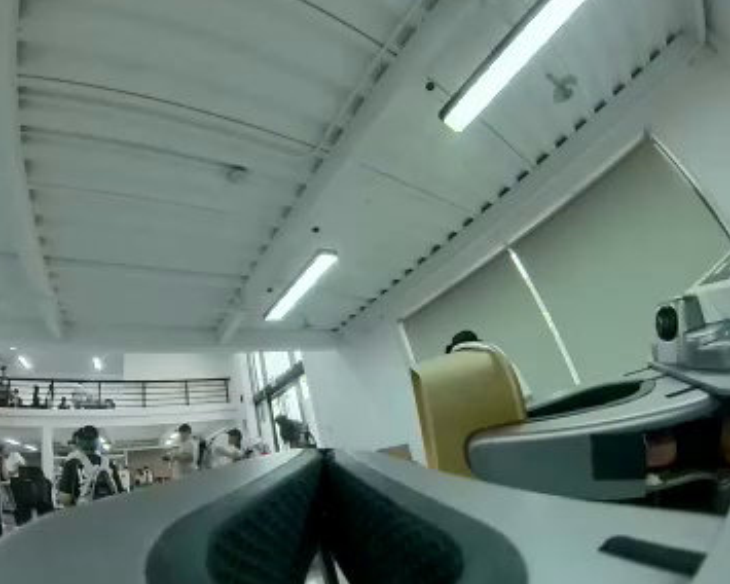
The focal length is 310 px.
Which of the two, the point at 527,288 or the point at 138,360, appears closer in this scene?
the point at 527,288

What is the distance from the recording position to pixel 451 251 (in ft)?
13.809

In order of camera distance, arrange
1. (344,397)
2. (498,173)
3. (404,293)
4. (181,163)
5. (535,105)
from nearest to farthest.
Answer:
(181,163) < (535,105) < (498,173) < (404,293) < (344,397)

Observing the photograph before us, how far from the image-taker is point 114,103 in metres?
1.371

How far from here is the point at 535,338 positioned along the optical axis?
12.154 ft

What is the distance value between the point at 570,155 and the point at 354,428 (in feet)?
17.678

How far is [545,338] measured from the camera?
11.854 feet

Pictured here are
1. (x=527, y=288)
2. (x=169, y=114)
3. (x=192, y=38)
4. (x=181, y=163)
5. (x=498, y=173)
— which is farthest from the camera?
(x=527, y=288)

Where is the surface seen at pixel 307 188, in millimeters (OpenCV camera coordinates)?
(-482, -900, 2562)

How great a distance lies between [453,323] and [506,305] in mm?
846

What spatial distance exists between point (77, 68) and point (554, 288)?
189.23 inches

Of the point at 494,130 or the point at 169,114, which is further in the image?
the point at 494,130

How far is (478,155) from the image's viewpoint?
9.331 feet

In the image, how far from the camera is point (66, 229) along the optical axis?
193.6 cm

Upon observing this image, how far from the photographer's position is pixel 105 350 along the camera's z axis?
3.333 m

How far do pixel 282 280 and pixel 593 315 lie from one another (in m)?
3.742

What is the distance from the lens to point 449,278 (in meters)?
4.418

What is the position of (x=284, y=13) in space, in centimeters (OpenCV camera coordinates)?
(-39.7, -156.0, 135.1)

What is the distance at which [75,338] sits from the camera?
9.868ft

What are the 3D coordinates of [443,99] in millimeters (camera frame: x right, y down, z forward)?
(628, -1476, 2179)

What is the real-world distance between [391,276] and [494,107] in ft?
8.817

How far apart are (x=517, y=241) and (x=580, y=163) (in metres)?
1.250
